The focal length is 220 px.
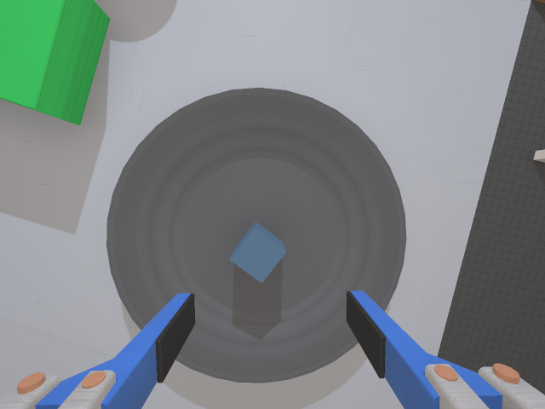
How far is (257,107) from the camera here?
18.3 centimetres

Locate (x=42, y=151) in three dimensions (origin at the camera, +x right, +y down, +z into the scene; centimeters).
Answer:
(-20.0, -4.6, 19.3)

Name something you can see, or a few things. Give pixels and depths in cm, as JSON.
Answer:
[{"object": "cube", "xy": [258, 252], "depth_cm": 17.2}, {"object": "plate", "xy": [275, 187], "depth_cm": 20.1}]

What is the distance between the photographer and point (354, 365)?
0.222m

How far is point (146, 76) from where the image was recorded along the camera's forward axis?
192mm

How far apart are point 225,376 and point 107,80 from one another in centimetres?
27.5

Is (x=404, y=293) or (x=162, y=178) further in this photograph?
(x=404, y=293)

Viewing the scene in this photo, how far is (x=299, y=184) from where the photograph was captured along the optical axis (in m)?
0.202

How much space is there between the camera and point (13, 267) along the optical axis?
0.199 meters

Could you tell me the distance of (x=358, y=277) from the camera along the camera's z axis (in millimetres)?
203

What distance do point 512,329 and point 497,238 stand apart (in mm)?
411

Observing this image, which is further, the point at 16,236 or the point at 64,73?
the point at 16,236

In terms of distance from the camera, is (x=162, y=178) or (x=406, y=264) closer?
(x=162, y=178)

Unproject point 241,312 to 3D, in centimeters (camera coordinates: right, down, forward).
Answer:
(-2.9, 10.1, 20.8)

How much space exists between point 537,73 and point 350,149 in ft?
4.241

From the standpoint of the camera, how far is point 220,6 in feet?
0.628

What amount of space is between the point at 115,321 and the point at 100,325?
13 mm

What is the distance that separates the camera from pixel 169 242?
197 mm
